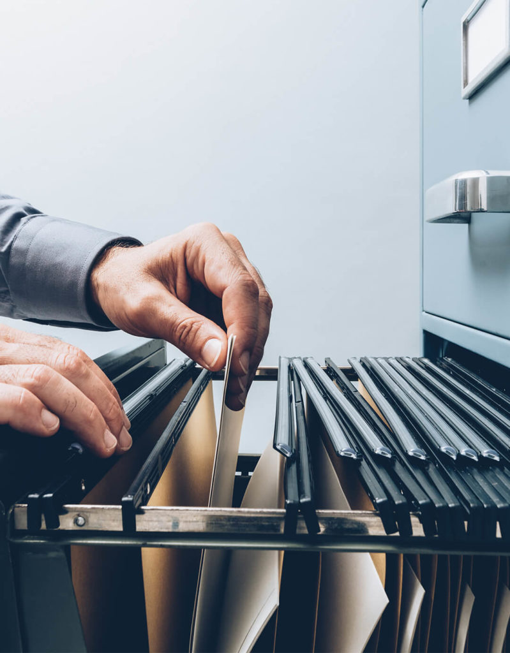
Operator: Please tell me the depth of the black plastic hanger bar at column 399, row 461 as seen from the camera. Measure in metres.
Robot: 0.521
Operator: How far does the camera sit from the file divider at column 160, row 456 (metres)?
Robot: 0.543
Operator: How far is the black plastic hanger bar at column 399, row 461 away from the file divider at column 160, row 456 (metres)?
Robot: 0.207
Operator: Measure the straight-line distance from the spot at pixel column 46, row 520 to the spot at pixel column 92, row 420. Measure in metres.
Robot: 0.099
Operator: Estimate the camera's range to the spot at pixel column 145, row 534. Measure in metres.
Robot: 0.469
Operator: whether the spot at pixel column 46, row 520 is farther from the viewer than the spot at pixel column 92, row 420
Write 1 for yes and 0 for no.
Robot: 0
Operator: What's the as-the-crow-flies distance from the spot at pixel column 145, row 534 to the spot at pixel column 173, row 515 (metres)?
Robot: 0.028
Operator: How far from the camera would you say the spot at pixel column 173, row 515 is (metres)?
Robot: 0.462
